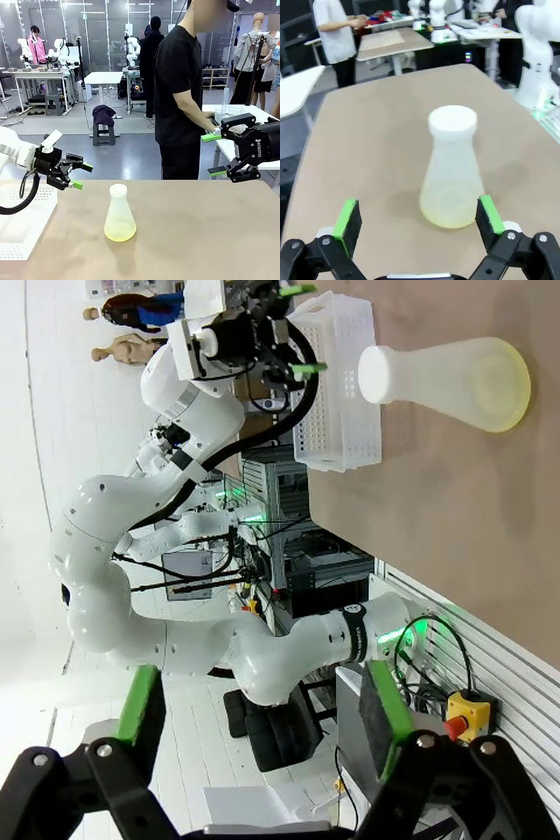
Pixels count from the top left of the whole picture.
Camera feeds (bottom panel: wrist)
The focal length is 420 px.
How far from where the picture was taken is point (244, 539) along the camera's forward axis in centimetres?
198.8

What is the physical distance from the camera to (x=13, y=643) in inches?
159.71

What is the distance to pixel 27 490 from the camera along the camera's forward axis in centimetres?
386.7

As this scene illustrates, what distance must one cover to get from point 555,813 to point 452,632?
0.395m

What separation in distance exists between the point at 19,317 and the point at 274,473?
3.874 m

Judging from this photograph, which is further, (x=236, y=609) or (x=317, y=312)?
(x=236, y=609)

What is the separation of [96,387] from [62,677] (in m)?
3.033

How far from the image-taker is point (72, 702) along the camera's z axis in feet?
10.783

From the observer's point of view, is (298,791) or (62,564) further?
(298,791)

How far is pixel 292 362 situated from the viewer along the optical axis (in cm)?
46.7

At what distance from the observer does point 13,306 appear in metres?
3.325

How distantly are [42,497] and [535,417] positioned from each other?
4.564 metres

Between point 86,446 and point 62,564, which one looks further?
point 86,446

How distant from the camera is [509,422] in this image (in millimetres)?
379

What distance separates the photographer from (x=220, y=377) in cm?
52.0

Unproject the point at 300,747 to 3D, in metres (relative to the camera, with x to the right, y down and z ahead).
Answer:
(0.136, 1.121, 2.370)

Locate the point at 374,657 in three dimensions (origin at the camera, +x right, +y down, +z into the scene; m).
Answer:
(0.203, 0.204, 0.864)
